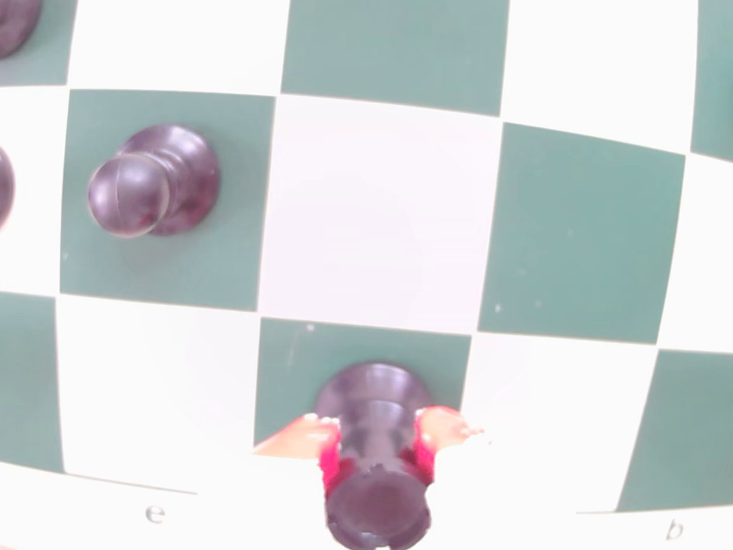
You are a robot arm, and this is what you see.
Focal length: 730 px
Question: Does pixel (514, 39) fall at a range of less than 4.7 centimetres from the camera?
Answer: nope

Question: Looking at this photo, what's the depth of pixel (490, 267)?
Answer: Maybe 12.0 centimetres.

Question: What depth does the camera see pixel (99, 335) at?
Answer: Somewhere near 11.9 centimetres.

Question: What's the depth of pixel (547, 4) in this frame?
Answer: 11.0 centimetres or so.

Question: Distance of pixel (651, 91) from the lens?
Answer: Pixel (651, 91) sits about 11.5 centimetres away.

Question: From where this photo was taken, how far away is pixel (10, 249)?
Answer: That's 11.5 centimetres.

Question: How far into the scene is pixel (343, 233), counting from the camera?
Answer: Close to 11.7 centimetres.

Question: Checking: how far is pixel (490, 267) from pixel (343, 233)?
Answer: About 2.5 centimetres apart.

